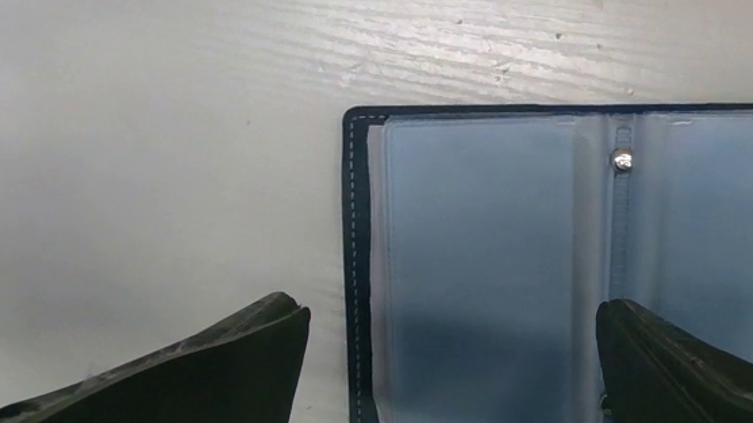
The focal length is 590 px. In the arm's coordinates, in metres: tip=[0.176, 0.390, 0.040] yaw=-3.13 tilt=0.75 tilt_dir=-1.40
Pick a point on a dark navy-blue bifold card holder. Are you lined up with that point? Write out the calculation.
Dark navy-blue bifold card holder: pixel (732, 214)
Spot straight below the gripper: (463, 289)
Error right in the image ≈ 0.074 m
Error up in the image ≈ 0.024 m
Image right, in the arm's axes = (cos(yaw), sin(yaw)) = (cos(-3.13), sin(-3.13)) = (-1.000, -0.012)
Image up, in the arm's axes = (-sin(yaw), cos(yaw)) = (0.012, -1.000)
Move = error right * image right + error up * image up = 0.074 * (-1.000, -0.012) + 0.024 * (0.012, -1.000) = (-0.074, -0.025) m
New position = tip + move = (0.176, 0.390) + (-0.074, -0.025) = (0.102, 0.365) m
Distance to move = sqrt((-0.074)^2 + (-0.025)^2) = 0.078 m
Lined up (within 0.02 m)? 0.078 >= 0.02, so no
